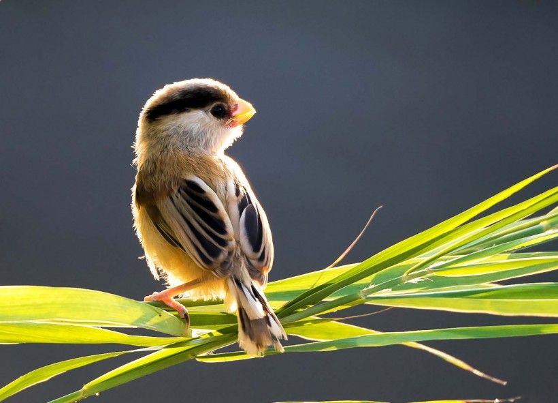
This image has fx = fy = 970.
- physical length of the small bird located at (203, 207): 85 millimeters
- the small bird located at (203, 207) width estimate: 38 millimeters
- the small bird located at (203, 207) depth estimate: 285 millimeters
